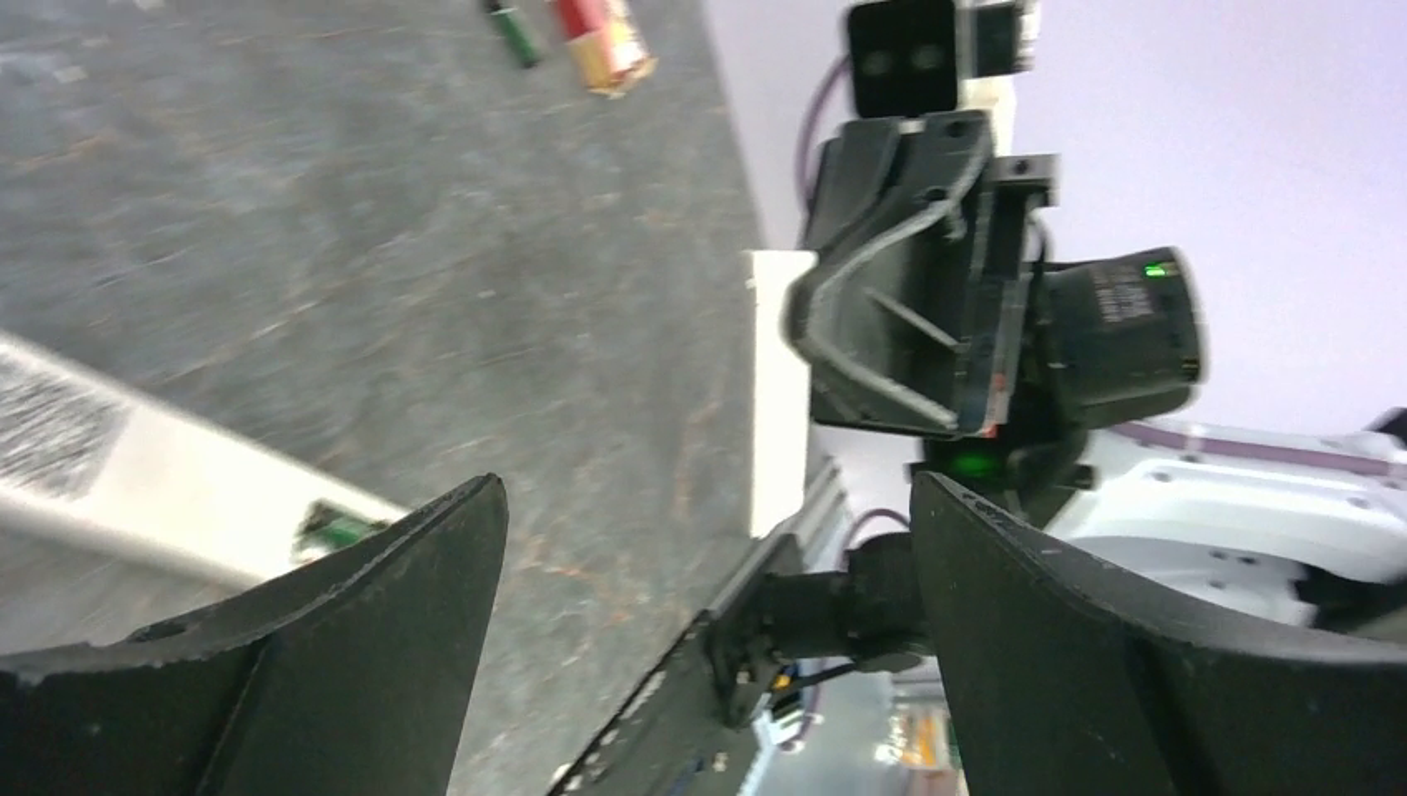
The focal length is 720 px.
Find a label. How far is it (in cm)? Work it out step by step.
Location: (60, 422)
Edge pixels: (21, 487), (65, 379)
Span in the image = √((65 − 21)² + (487 − 379)²) = 117 px
Physical span ≈ 2.7 cm
Depth = focal length × physical span / span in the image = 720 × 2.7 / 117 = 16.6 cm
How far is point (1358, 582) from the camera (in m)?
0.368
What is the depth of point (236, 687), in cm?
6.5
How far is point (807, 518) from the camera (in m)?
0.701
